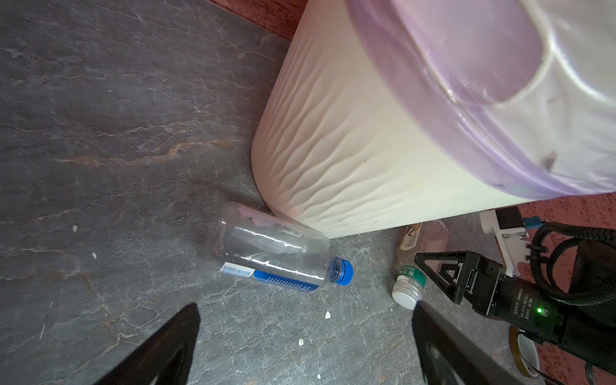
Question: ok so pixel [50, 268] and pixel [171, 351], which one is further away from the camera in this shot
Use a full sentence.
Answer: As for pixel [50, 268] and pixel [171, 351], the farther away is pixel [50, 268].

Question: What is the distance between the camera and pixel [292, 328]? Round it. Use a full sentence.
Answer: Along the camera's viewing axis, pixel [292, 328] is 10 inches out.

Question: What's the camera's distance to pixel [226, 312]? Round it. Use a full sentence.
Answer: Pixel [226, 312] appears at a camera distance of 9 inches.

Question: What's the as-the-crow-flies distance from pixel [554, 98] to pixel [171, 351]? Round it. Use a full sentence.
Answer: The distance of pixel [554, 98] from pixel [171, 351] is about 6 inches.

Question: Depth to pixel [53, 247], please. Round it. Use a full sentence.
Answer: The camera is separated from pixel [53, 247] by 7 inches.

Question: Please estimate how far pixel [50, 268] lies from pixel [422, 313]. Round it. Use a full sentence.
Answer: A straight line from pixel [50, 268] to pixel [422, 313] would be 11 inches long.

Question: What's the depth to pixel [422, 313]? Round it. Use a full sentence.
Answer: The distance between the camera and pixel [422, 313] comes out to 3 inches.

